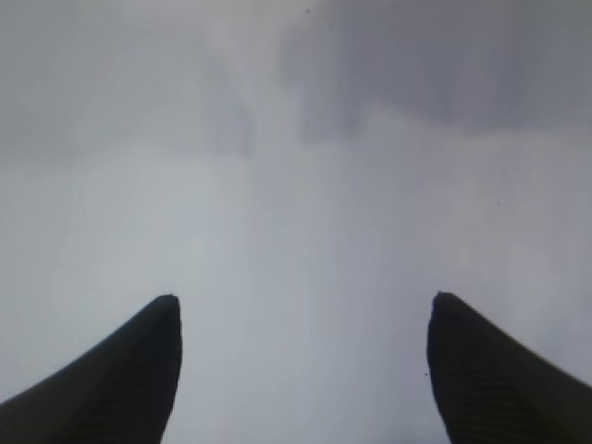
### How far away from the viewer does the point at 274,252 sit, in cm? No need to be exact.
roughly 23 centimeters

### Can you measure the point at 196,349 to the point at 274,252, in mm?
roughly 67 millimeters

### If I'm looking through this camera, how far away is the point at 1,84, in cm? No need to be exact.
roughly 20 centimeters

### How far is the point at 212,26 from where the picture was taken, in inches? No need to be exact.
roughly 8 inches

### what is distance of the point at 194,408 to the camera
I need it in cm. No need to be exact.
roughly 25 centimeters

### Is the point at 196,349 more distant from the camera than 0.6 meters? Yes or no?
no

